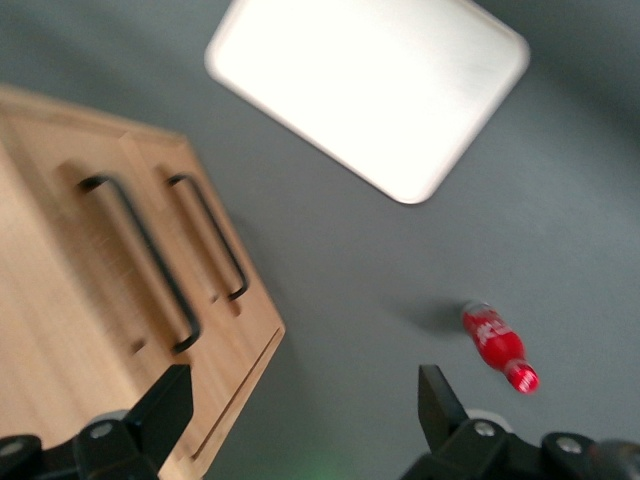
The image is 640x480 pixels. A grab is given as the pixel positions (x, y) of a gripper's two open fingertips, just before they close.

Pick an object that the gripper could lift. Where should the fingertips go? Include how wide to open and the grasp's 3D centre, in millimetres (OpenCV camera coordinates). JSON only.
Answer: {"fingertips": [[500, 383], [526, 351]], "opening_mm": 47, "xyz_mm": [214, 144, 434]}

